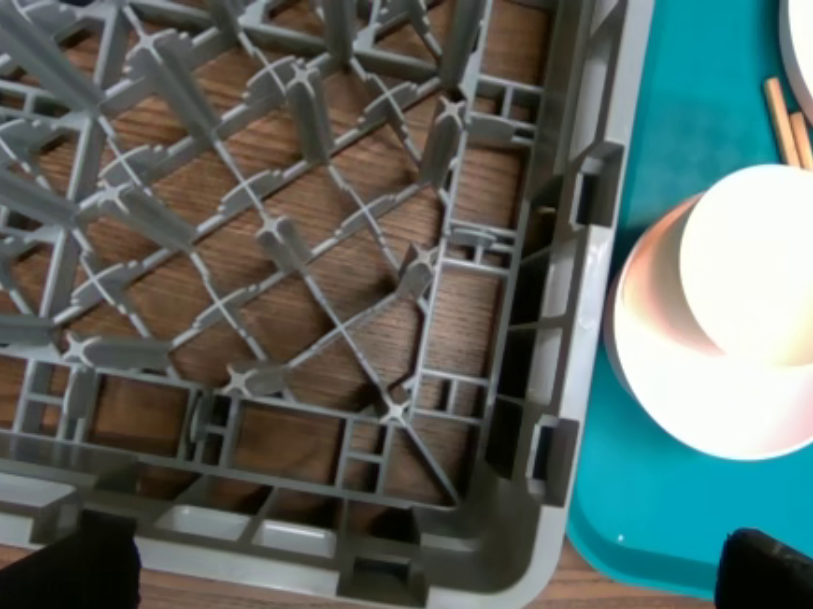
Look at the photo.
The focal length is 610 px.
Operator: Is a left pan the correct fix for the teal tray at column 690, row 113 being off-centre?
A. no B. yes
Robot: A
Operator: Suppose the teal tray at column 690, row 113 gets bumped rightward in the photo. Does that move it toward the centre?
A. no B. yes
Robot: A
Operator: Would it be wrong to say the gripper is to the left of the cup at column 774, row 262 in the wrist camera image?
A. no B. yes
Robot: A
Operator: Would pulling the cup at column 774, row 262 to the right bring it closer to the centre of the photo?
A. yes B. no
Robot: B
